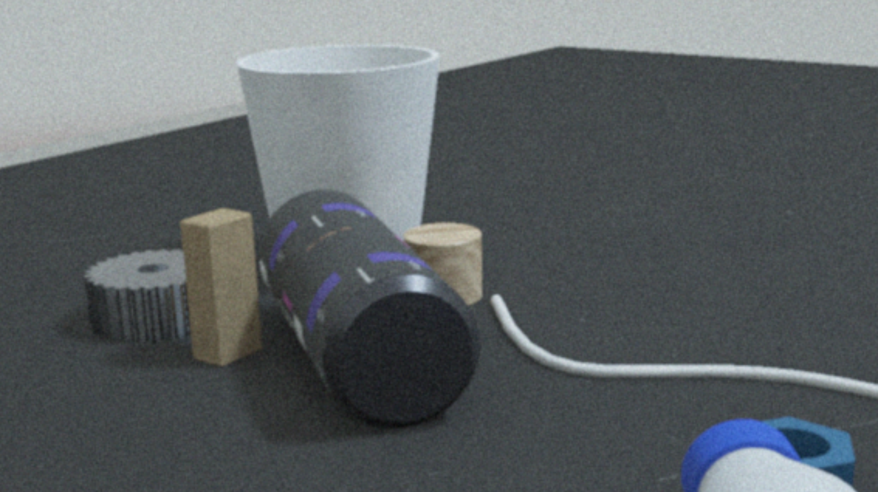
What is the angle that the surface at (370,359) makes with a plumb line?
0°.
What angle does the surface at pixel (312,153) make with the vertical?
8°.
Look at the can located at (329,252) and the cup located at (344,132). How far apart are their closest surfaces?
0.7 in.
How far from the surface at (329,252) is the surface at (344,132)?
4.1 in.
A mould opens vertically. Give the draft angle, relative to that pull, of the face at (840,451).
89°.
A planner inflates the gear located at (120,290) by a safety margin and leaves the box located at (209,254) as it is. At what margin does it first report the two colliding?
0.8 in.
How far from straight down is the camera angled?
74°.
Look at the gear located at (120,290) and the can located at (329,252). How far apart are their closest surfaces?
0.7 in.
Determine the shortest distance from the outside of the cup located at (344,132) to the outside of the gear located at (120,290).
1.5 in.
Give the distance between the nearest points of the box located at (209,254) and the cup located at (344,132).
2.6 in.
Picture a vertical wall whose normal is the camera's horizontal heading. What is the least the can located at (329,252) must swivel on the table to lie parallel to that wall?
73°.
